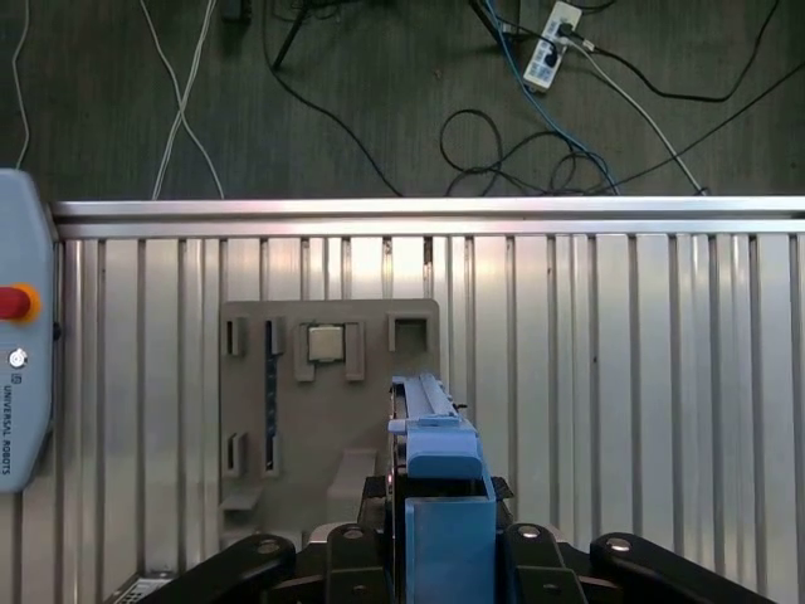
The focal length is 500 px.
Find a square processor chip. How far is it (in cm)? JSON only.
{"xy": [326, 341], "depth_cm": 46.7}
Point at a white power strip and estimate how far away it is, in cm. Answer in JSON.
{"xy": [546, 48], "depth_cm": 131.8}
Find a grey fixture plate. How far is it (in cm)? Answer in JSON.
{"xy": [252, 378], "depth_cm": 47.3}
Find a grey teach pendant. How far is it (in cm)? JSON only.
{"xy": [19, 365], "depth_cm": 44.6}
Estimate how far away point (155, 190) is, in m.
1.341
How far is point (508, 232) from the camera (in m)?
0.486
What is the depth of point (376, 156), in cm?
133.8
